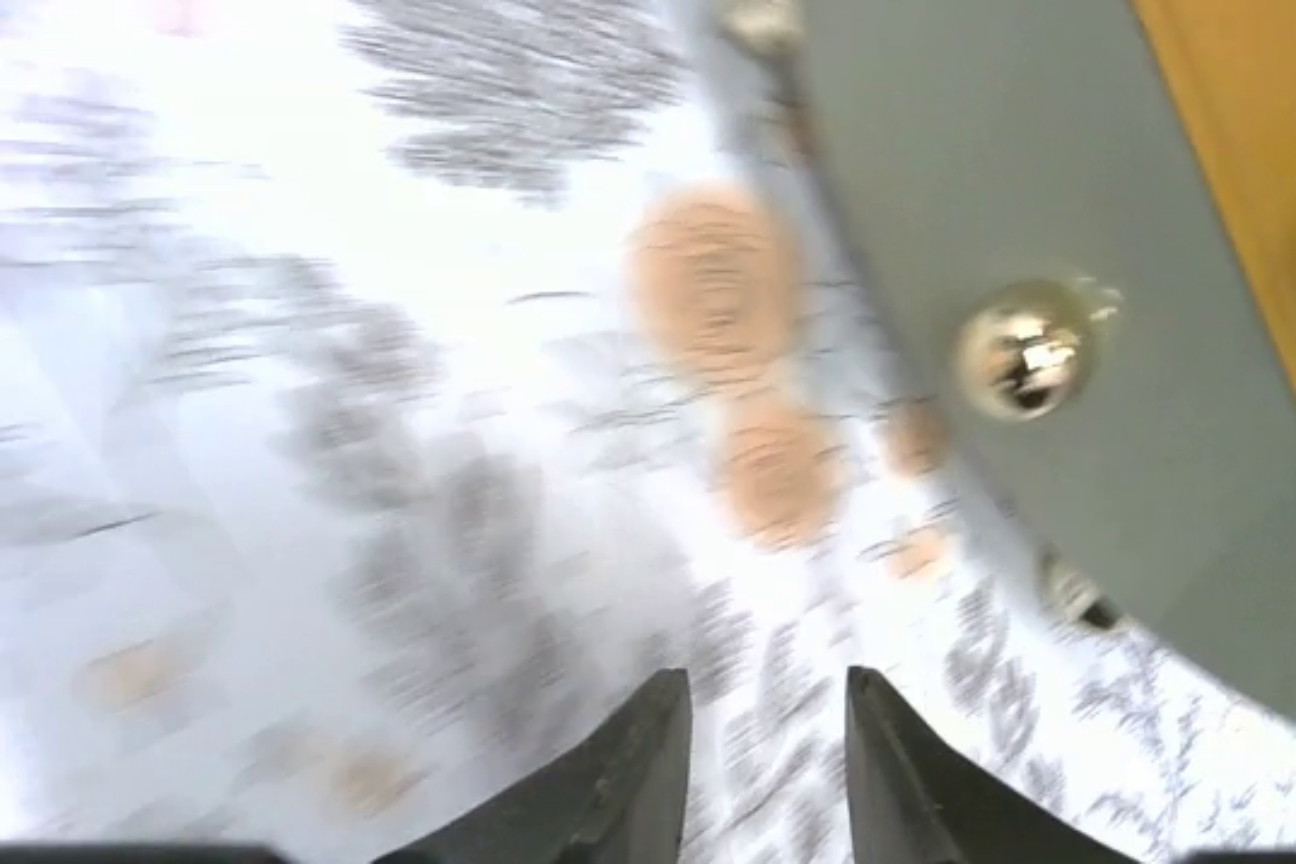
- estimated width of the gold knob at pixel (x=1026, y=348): 2.2 centimeters.
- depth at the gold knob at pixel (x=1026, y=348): 15.5 centimeters.
